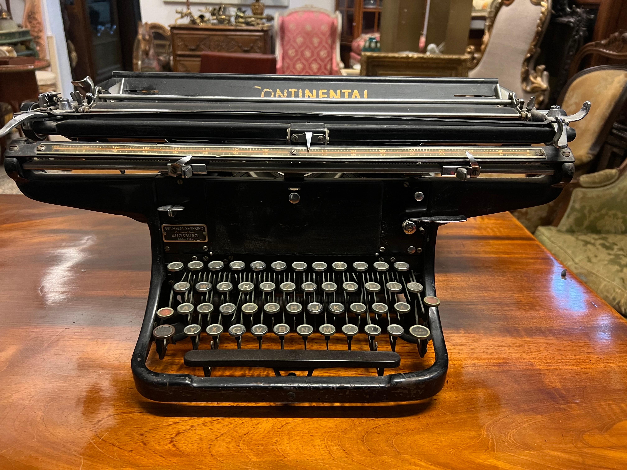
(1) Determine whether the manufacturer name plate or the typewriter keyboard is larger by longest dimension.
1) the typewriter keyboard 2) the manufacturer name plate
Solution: 1) the typewriter keyboard
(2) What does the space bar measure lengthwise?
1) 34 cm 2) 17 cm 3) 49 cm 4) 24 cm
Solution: 2) 17 cm
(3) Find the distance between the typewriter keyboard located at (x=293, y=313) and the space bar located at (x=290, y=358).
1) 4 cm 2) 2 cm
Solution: 1) 4 cm
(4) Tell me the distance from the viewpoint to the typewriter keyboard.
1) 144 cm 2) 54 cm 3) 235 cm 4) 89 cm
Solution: 2) 54 cm
